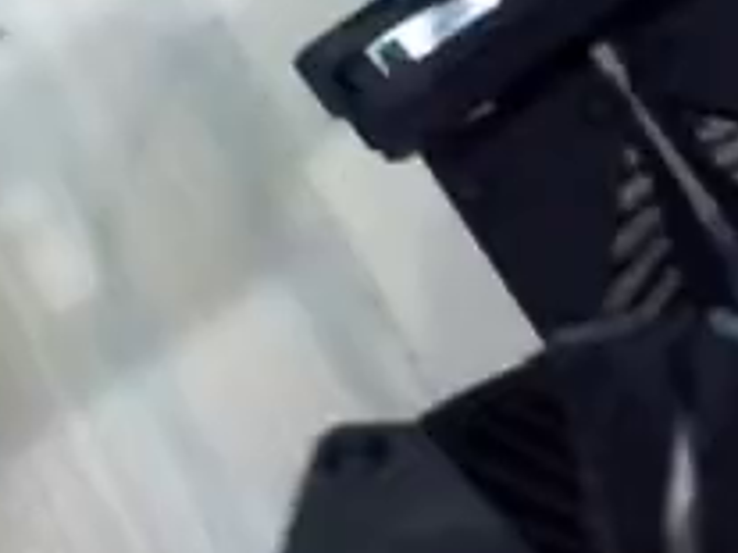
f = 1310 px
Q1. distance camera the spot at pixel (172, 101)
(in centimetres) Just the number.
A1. 42.0

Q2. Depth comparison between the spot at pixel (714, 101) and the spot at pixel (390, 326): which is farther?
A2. spot at pixel (390, 326)

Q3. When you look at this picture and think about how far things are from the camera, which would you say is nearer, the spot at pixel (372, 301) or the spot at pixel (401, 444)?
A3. spot at pixel (401, 444)

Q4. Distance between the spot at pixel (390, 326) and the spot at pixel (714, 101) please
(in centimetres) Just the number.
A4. 15.4

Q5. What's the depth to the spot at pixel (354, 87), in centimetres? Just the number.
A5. 24.9

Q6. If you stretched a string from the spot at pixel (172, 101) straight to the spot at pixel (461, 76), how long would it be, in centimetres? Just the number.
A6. 19.1

